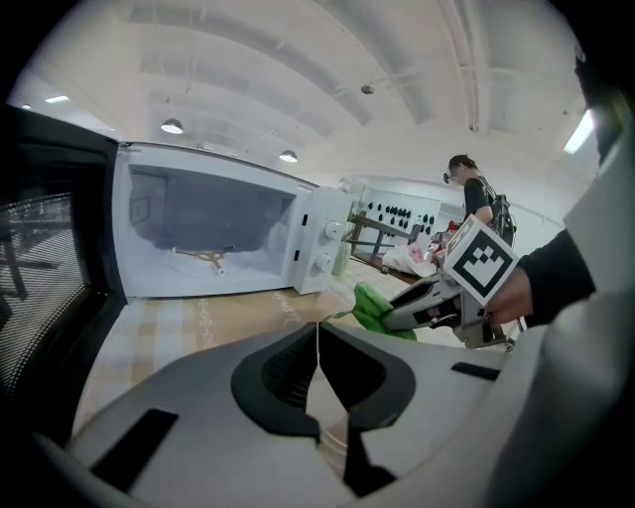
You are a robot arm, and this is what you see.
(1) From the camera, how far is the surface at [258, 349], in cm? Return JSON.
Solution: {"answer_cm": 6.5}
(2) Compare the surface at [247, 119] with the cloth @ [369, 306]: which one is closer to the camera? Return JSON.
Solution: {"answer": "cloth @ [369, 306]"}
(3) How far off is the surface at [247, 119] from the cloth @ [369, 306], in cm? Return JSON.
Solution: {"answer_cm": 562.0}
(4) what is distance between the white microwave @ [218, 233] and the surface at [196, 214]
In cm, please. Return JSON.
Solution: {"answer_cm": 8.4}
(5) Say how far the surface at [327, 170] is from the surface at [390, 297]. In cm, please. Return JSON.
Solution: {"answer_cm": 466.8}
